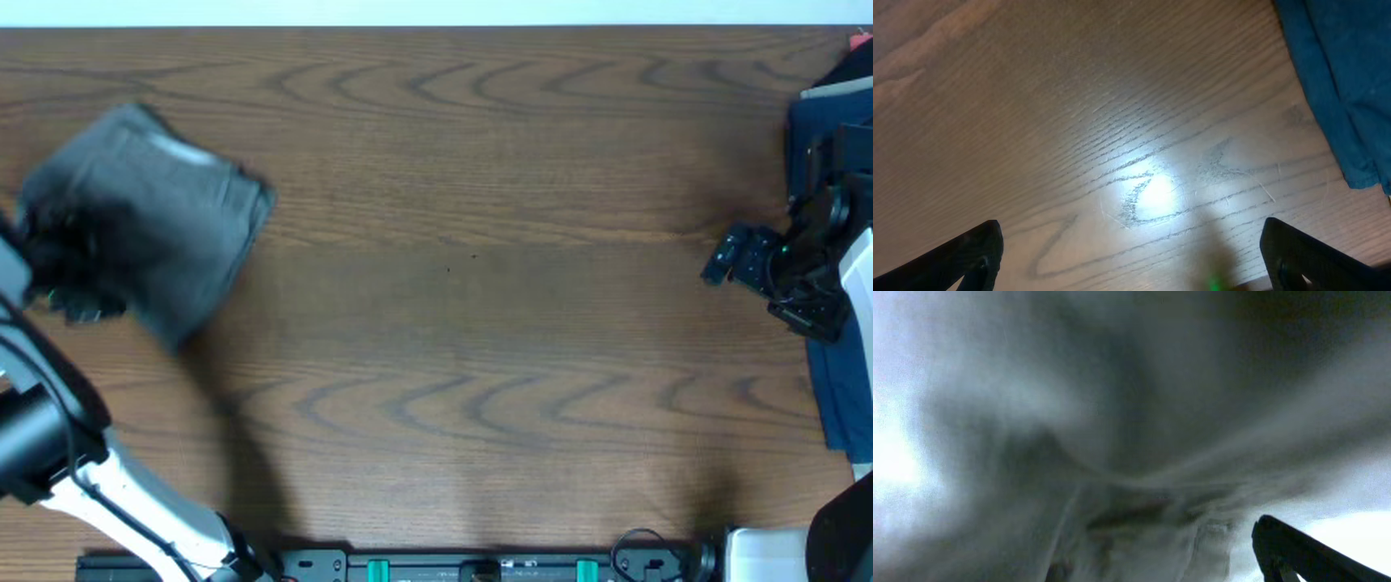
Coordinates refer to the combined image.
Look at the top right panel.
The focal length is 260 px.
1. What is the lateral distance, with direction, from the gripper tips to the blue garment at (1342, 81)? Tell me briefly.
Estimate: 14.8cm right.
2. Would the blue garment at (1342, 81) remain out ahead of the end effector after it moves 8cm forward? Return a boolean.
true
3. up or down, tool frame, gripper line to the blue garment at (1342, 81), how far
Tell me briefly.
Just 3.6cm up.
